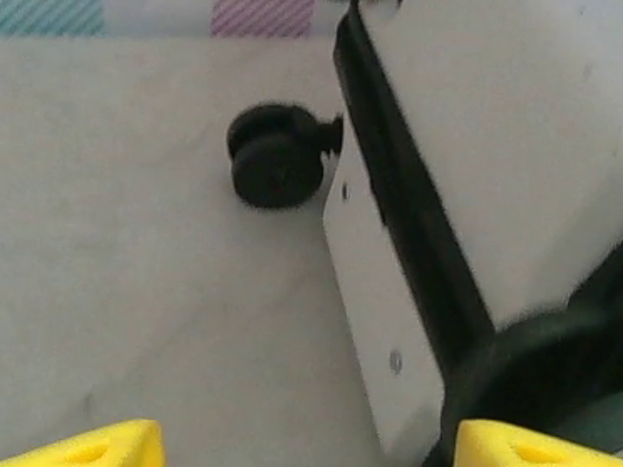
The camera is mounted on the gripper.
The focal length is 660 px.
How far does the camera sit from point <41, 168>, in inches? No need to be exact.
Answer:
16 in
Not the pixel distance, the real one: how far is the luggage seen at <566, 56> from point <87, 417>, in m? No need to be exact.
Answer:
0.26 m
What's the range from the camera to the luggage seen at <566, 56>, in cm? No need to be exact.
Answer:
19 cm
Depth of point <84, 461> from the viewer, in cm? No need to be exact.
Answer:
8 cm
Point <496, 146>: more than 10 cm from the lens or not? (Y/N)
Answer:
Y
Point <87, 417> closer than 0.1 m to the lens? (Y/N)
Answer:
N
